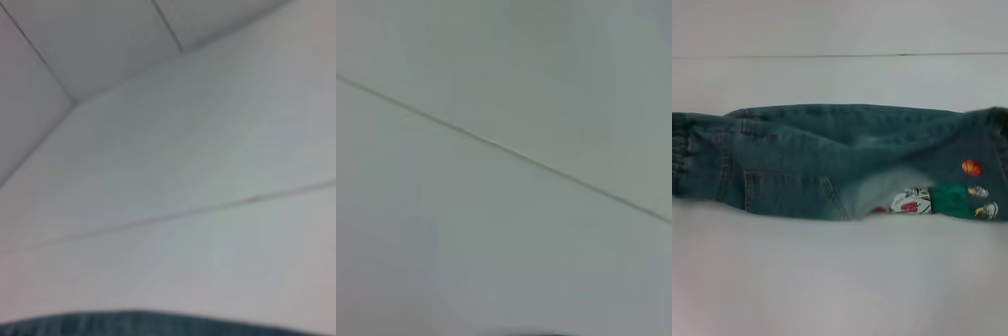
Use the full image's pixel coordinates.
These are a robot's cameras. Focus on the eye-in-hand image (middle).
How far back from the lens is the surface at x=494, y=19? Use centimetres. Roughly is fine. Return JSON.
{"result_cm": 53}

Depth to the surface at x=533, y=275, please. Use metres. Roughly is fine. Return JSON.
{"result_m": 0.36}

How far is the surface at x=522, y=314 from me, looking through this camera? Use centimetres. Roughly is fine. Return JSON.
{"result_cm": 34}

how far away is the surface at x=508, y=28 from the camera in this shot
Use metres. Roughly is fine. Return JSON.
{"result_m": 0.54}

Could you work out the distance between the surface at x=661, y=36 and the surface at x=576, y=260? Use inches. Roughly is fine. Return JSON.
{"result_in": 19}

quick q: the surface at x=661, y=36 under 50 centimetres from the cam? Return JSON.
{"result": false}

